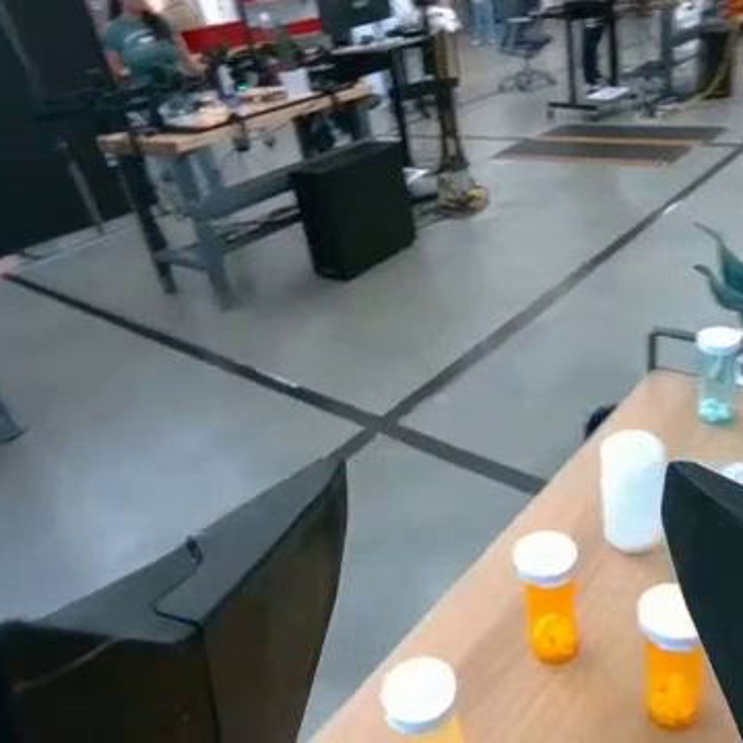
(1) If a scanner bar swept this photo starting at its right side, which would it pass over sooner, the orange medicine bottle at (x=420, y=688) or the yellow bottle at (x=543, y=550)?
Solution: the yellow bottle
(2) Packing a shelf left to right in the order shown in the photo, does the orange medicine bottle at (x=420, y=688) go in before or after the yellow bottle at (x=543, y=550)?
Solution: before
(3) Cropping away the upper part of the picture bit by bit, which of the yellow bottle at (x=543, y=550) or the orange medicine bottle at (x=420, y=688) is the last to remain?
Solution: the orange medicine bottle
(4) With y measured upward from the image's bottom edge, which of the orange medicine bottle at (x=420, y=688) or the yellow bottle at (x=543, y=550) comes first when sorting by y ascending?
Solution: the orange medicine bottle
